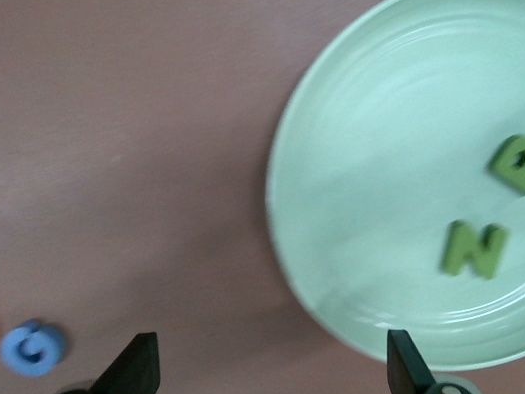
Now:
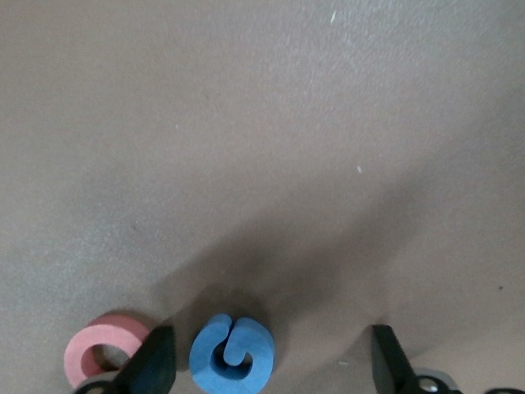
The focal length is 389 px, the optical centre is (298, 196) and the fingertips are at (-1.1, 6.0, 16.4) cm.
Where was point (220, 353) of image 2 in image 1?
[19, 348]
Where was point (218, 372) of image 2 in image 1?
[17, 359]
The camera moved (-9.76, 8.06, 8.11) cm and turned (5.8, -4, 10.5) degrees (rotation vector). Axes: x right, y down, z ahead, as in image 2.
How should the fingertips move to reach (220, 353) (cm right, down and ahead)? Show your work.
Same point in image 1: (19, 348)
Lens distortion: small
Without the rotation = (19, 348) rotated by (-5.8, 4, -10.5) degrees = (81, 434)
Disparity in x = 81 - 220 = -139 px
Pixels from centre = 81 - 298 = -217 px
Depth = (focal length × move right - pixels from centre × move ahead) / disparity = (389 × (-9.76) - (-217) × 8.11) / (-139) = (-3796.64 - (-1759.87)) / (-139) = -2036.77 / (-139) = 14.7 cm
Right of the camera = (x - centre x) × depth / focal length = (220 - 298) × 14.7 / 389 = -2.9 cm
Down from the camera = (y - centre y) × depth / focal length = (353 - 196) × 14.7 / 389 = 5.9 cm
From the fingertips = (right, down, depth) - fingertips = (-2.9, 5.9, 14.7) - (-1.1, 6.0, 16.4) = (-1.8, -0.1, -1.7) cm
Would closing now pinch that exact spot? yes
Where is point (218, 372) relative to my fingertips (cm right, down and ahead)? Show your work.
Same point in image 1: (17, 359)
Lens distortion: small
Without the rotation = (17, 359) rotated by (-5.8, 4, -10.5) degrees = (80, 446)
Disparity in x = 80 - 218 = -138 px
Pixels from centre = 80 - 298 = -218 px
Depth = (focal length × move right - pixels from centre × move ahead) / disparity = (389 × (-9.76) - (-218) × 8.11) / (-138) = (-3796.64 - (-1767.98)) / (-138) = -2028.66 / (-138) = 14.7 cm
Right of the camera = (x - centre x) × depth / focal length = (218 - 298) × 14.7 / 389 = -3.0 cm
Down from the camera = (y - centre y) × depth / focal length = (372 - 196) × 14.7 / 389 = 6.7 cm
From the fingertips = (right, down, depth) - fingertips = (-3.0, 6.7, 14.7) - (-1.1, 6.0, 16.4) = (-1.9, 0.7, -1.7) cm
Would closing now pinch that exact spot? yes
